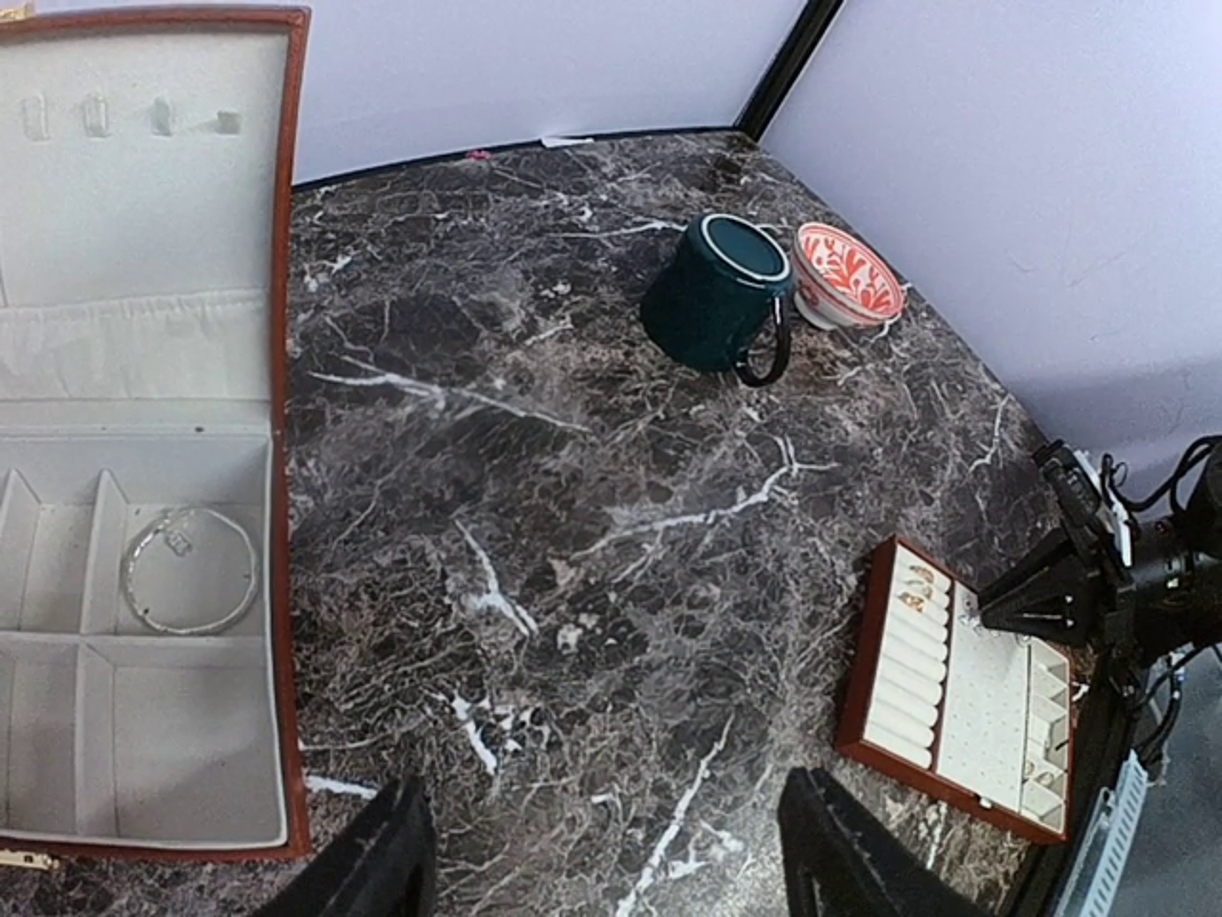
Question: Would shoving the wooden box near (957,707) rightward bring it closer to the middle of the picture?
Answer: no

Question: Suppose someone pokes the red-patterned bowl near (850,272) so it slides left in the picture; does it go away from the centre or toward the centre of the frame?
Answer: toward the centre

